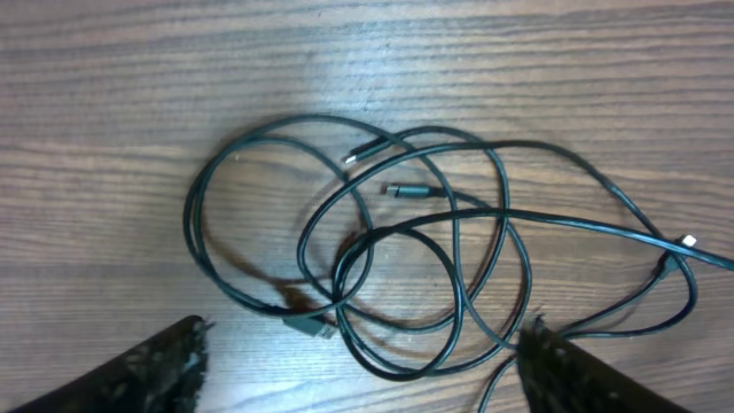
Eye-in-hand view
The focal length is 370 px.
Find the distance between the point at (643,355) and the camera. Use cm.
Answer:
It's 31.9 cm away.
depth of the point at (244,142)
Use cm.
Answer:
It's about 22.2 cm away.
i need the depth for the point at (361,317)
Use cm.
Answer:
The point at (361,317) sits about 26.3 cm away.
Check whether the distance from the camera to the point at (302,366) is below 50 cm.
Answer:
Yes
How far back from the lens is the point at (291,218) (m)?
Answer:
0.240 m, roughly.
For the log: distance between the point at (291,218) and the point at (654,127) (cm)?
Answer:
Around 26.7 cm.
